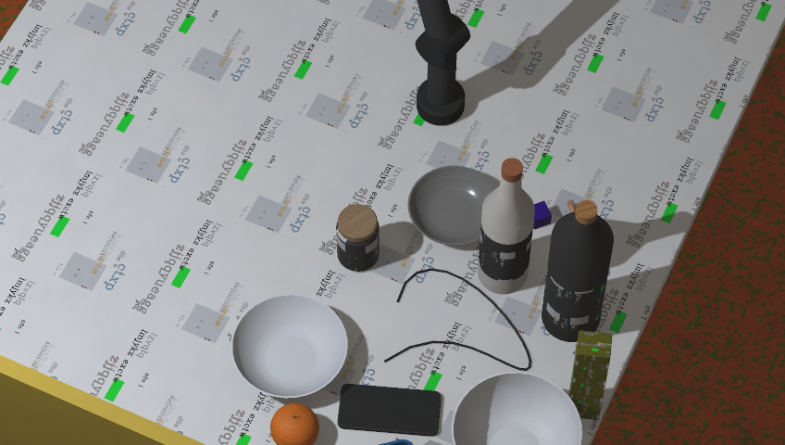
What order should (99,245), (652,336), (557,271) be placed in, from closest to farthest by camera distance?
(557,271)
(99,245)
(652,336)

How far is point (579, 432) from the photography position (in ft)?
10.369

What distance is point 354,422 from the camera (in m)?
3.237

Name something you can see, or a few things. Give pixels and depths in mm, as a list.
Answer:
- bottle (577, 273): 3134 mm

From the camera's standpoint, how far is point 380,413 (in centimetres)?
324.5

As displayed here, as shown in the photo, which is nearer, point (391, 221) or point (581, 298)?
point (581, 298)

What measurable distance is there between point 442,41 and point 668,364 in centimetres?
95.6

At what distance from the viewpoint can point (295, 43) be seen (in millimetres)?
3587

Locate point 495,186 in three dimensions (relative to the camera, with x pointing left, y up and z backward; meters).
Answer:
(-0.160, 0.055, -3.450)

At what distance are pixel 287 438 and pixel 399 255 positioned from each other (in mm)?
371

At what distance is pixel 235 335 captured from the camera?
10.728 ft

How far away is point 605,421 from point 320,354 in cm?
83.2

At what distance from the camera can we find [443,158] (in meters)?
3.476

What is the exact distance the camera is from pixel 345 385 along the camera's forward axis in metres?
3.268

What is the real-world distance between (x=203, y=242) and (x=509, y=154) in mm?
498

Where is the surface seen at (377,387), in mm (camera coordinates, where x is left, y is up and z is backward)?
(22, -241, -3266)

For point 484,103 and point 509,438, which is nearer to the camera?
point 509,438

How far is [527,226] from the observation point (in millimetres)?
3202
